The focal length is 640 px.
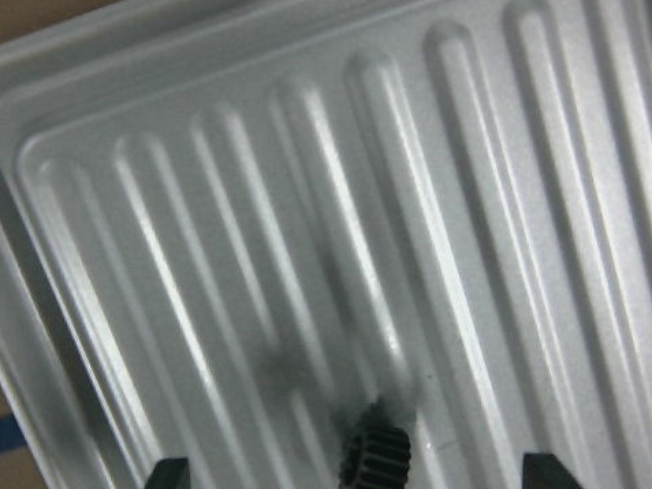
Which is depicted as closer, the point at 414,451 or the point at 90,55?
the point at 90,55

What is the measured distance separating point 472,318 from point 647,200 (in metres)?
0.055

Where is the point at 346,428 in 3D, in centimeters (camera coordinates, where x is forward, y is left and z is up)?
(17.5, -0.6, -5.1)

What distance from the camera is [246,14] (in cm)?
15.3

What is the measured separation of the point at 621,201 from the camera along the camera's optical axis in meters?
0.168

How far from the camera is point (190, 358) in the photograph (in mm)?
168

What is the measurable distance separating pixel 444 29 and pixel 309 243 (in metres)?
0.063

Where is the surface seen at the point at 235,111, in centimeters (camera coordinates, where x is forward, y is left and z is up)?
(15.8, 2.2, 3.3)

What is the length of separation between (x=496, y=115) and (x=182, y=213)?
8.3 cm

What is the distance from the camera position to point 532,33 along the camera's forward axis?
0.159 metres

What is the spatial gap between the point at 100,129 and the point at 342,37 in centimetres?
6.4

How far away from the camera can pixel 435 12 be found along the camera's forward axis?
15.7 centimetres

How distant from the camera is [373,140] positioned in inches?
6.34

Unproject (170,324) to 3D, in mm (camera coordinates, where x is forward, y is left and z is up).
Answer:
(166, 41, -21)

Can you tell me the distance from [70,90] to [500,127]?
0.352 feet

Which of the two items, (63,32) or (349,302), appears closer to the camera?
(63,32)

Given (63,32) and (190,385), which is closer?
(63,32)

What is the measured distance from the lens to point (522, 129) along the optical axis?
0.535ft

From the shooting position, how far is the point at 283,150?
160mm

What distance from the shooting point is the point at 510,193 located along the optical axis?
0.166 m
